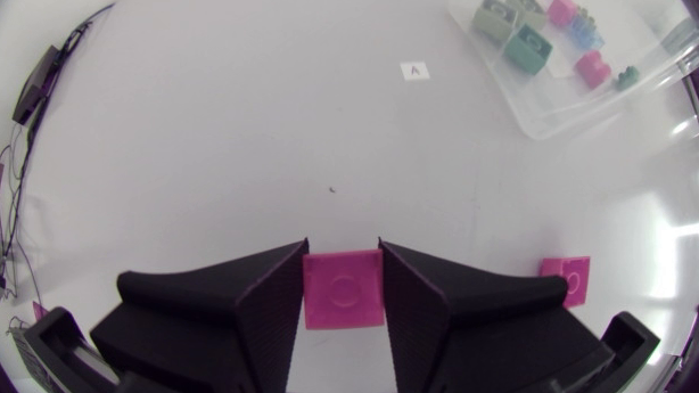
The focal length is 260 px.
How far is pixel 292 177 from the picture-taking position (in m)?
0.145

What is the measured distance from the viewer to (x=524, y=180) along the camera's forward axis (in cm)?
13.7

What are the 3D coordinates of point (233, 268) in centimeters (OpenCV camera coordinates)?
(-3.0, 1.9, 6.1)

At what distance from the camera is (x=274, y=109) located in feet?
0.503

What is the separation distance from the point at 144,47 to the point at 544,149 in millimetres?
391

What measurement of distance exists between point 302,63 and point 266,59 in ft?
0.094

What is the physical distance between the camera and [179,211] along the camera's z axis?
14.4 cm

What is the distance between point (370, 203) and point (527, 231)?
101 millimetres

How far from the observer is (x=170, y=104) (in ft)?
0.529

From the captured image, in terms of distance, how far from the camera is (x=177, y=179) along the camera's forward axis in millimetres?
149

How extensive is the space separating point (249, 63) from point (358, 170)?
0.116 metres

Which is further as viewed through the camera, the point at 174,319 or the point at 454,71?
the point at 454,71

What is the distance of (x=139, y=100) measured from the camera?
0.166 meters

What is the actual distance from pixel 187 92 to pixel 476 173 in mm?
215

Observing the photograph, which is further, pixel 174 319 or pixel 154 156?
pixel 154 156

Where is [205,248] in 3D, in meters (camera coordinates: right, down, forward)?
(-0.088, 0.034, 0.139)

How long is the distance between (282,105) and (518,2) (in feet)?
0.723

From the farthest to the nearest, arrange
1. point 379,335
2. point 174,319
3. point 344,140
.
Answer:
point 344,140 → point 379,335 → point 174,319

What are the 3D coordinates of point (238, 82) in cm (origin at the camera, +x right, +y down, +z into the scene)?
(-8.0, -8.1, 16.0)

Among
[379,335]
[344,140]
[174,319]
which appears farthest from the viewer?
[344,140]

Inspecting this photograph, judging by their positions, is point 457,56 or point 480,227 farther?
point 457,56

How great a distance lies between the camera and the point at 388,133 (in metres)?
0.146

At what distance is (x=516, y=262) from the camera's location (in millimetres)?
129
